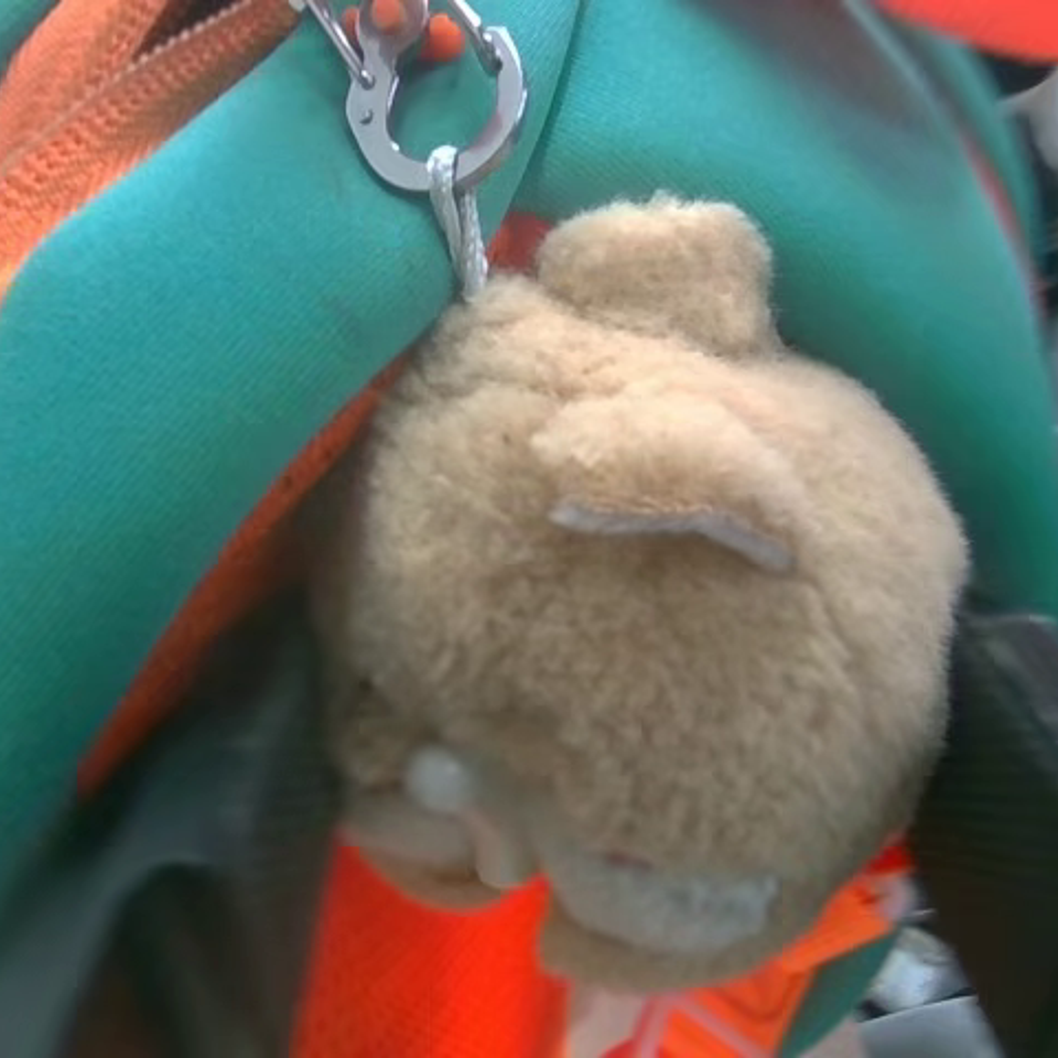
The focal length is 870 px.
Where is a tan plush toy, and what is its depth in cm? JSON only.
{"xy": [655, 640], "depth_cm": 6.4}
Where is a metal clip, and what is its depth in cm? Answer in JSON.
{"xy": [435, 111], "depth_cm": 7.4}
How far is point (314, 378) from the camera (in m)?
0.07
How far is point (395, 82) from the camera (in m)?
0.07
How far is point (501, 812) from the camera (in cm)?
7.4
